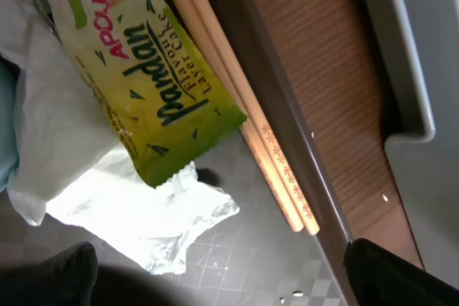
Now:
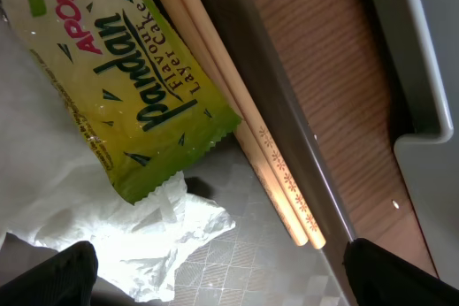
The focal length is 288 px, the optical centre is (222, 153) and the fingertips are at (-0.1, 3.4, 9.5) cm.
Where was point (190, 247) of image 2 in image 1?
[199, 229]
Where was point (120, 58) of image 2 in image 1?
[144, 62]
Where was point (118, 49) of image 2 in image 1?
[142, 54]
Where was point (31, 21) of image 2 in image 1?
[75, 33]
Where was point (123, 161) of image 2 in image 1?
[145, 151]
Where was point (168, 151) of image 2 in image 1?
[183, 144]
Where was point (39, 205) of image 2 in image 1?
[73, 187]
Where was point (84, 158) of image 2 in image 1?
[114, 148]
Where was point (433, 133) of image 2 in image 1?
[419, 133]
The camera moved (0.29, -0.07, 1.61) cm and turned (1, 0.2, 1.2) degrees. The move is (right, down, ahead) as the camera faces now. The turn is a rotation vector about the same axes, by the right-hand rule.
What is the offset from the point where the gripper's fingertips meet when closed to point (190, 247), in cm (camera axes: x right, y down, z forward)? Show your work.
Same point in image 1: (199, 229)
Lens distortion: small
With the camera's turn undone = (199, 229) rotated by (-1, -0.2, -1.2) degrees = (200, 235)
Parallax in y = 235 − 247 = -12 px
Pixels from centre = 235 − 153 = 82 px
Depth = (focal length × move down − pixels from centre × move ahead) ÷ parallax = (288 × (-0.07) − 82 × 1.61) ÷ (-12) = (-20.16 − 132.02) ÷ (-12) = -152.18 ÷ (-12) = 12.7 cm
Right of the camera = (x − centre x) × depth ÷ focal length = (190 − 222) × 12.7 ÷ 288 = -1.4 cm
Down from the camera = (y − centre y) × depth ÷ focal length = (247 − 153) × 12.7 ÷ 288 = 4.1 cm
Offset = (right, down, depth) − fingertips = (-1.4, 4.1, 12.7) − (-0.1, 3.4, 9.5) = (-1.3, 0.7, 3.2) cm
Between the fingers? no
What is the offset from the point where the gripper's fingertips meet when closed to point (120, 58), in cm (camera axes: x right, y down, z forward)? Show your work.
Same point in image 1: (144, 62)
Lens distortion: small
With the camera's turn undone = (144, 62) rotated by (-1, -0.2, -1.2) degrees = (142, 69)
Parallax in x = 142 − 120 = 22 px
Pixels from centre = 142 − 222 = -80 px
Depth = (focal length × move right − pixels from centre × move ahead) ÷ parallax = (288 × 0.29 − (-80) × 1.61) ÷ 22 = (83.52 − (-128.8)) ÷ 22 = 212.32 ÷ 22 = 9.7 cm
Right of the camera = (x − centre x) × depth ÷ focal length = (120 − 222) × 9.7 ÷ 288 = -3.4 cm
Down from the camera = (y − centre y) × depth ÷ focal length = (58 − 153) × 9.7 ÷ 288 = -3.2 cm
Offset = (right, down, depth) − fingertips = (-3.4, -3.2, 9.7) − (-0.1, 3.4, 9.5) = (-3.3, -6.6, 0.2) cm
Between the fingers? no
